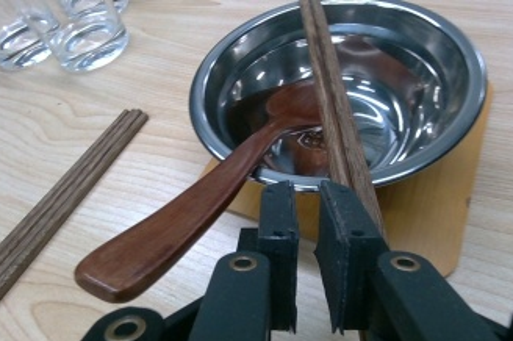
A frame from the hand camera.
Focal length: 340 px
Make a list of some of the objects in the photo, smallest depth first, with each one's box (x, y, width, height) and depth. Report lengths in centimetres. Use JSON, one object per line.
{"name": "brown wooden spoon", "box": [75, 81, 246, 221], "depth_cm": 8.1}
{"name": "wooden board", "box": [228, 86, 265, 189], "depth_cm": 16.4}
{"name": "silver metal bowl", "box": [189, 0, 297, 191], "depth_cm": 18.0}
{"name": "clear drinking glass", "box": [17, 0, 111, 72], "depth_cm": 26.6}

